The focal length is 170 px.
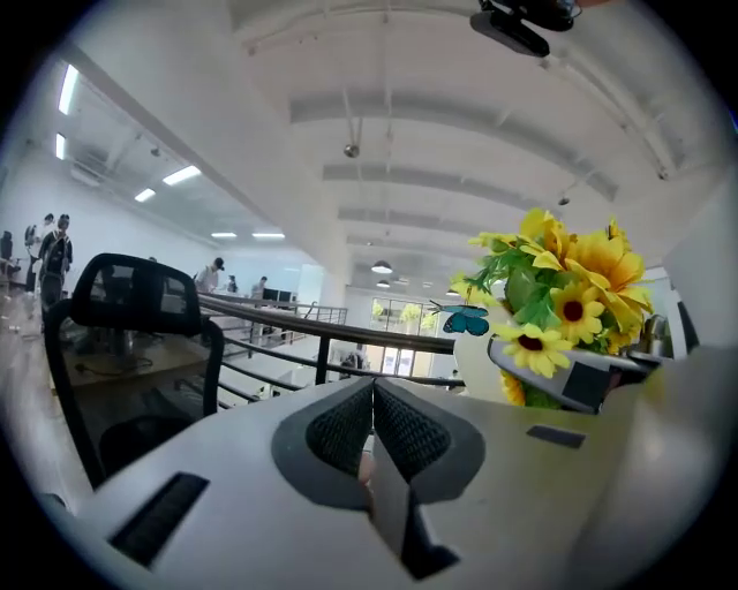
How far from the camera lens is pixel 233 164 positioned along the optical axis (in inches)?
53.78

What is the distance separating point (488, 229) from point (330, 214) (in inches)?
178.43

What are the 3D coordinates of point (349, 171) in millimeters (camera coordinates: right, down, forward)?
(-400, -2446, 3131)

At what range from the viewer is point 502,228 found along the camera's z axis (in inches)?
163.75

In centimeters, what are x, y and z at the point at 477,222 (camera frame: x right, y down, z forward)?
(295.9, -190.1, 420.5)

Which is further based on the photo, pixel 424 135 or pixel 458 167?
pixel 458 167

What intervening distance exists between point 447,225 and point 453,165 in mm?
2142

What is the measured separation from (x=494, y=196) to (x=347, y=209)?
3599mm

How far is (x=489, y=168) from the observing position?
94.71 inches

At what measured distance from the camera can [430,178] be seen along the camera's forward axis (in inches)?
119.62

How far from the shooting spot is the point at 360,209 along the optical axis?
4.507 metres

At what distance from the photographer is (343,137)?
2.302 metres

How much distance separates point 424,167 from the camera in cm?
279.9

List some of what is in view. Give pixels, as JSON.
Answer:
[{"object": "black office chair", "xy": [120, 330]}, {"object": "blue butterfly", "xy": [467, 319]}]

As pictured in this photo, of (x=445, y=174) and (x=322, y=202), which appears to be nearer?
(x=445, y=174)

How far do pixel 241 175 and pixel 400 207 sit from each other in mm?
3611

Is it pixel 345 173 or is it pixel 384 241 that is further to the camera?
pixel 384 241

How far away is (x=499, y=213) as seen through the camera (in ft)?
11.705
